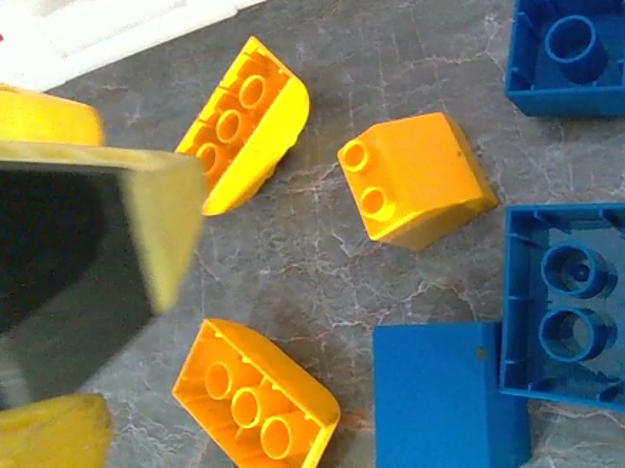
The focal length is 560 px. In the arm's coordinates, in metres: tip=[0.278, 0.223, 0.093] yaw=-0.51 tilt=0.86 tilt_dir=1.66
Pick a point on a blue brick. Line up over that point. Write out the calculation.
Blue brick: pixel (578, 32)
Spot straight below the gripper: (504, 396)
Gap right in the image ≈ 0.023 m
Gap up in the image ≈ 0.094 m
Image right, in the arm's axes = (cos(yaw), sin(yaw)) = (cos(-0.51), sin(-0.51)) = (0.873, -0.488)
Image up, in the arm's axes = (-sin(yaw), cos(yaw)) = (0.488, 0.873)
Move = gap right × image right + gap up × image up = 0.023 × (0.873, -0.488) + 0.094 × (0.488, 0.873) = (0.066, 0.071) m
Goal = tip + move = (0.278, 0.223) + (0.066, 0.071) = (0.344, 0.294) m
Length of the move = √(0.066² + 0.071²) = 0.097 m
Lined up before the move (within 0.02 m)? 0.097 ≥ 0.02, so no
